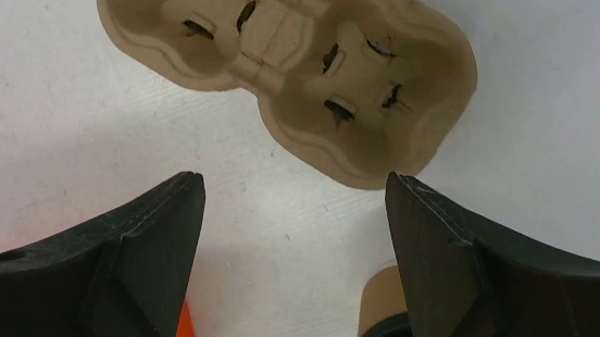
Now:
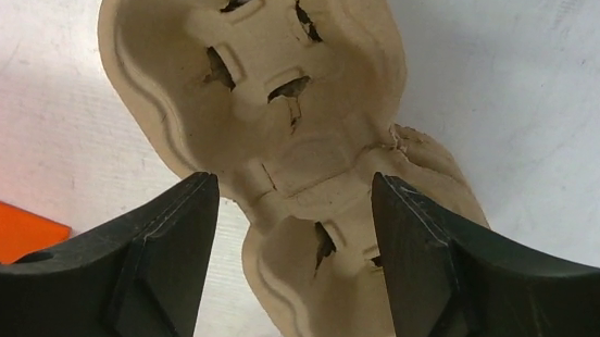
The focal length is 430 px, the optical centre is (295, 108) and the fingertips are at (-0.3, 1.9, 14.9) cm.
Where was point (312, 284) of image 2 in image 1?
[337, 132]
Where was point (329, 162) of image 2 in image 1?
[275, 15]
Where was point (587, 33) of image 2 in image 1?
out of view
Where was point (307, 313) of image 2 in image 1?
[342, 152]
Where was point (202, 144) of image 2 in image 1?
[198, 63]
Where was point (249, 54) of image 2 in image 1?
[210, 10]
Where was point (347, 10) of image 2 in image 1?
out of view
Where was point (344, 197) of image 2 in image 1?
[297, 31]
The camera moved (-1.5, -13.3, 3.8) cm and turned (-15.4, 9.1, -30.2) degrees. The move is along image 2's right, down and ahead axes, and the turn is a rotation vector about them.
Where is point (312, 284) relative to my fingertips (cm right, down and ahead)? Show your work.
In image 1: (337, 132)
Lens distortion: small
Without the rotation = (337, 132) rotated by (15.4, -9.1, 30.2) degrees = (284, 21)
Disparity in y = 21 - 284 = -263 px
Pixels from centre = 21 - 108 = -87 px
Depth = (focal length * move down - pixels from centre * move ahead) / disparity = (430 * (-13.3) - (-87) * 3.8) / (-263) = (-5719 - (-330.6)) / (-263) = -5388.4 / (-263) = 20.5 cm
Right of the camera = (x - centre x) * depth / focal length = (312 - 295) * 20.5 / 430 = 0.8 cm
Down from the camera = (y - centre y) * depth / focal length = (284 - 108) * 20.5 / 430 = 8.4 cm
Offset = (right, down, depth) - fingertips = (0.8, 8.4, 20.5) - (-0.3, 1.9, 14.9) = (1.1, 6.5, 5.6) cm
Between the fingers? no
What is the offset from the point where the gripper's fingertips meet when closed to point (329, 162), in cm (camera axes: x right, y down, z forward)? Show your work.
In image 1: (275, 15)
Lens distortion: small
Without the rotation = (275, 15) rotated by (15.4, -9.1, 30.2) degrees = (291, -129)
Disparity in y = -129 - 162 = -291 px
Pixels from centre = -129 - 108 = -237 px
Depth = (focal length * move down - pixels from centre * move ahead) / disparity = (430 * (-13.3) - (-237) * 3.8) / (-291) = (-5719 - (-900.6)) / (-291) = -4818.4 / (-291) = 16.6 cm
Right of the camera = (x - centre x) * depth / focal length = (329 - 295) * 16.6 / 430 = 1.3 cm
Down from the camera = (y - centre y) * depth / focal length = (162 - 108) * 16.6 / 430 = 2.1 cm
Offset = (right, down, depth) - fingertips = (1.3, 2.1, 16.6) - (-0.3, 1.9, 14.9) = (1.6, 0.2, 1.7) cm
Between the fingers? maybe
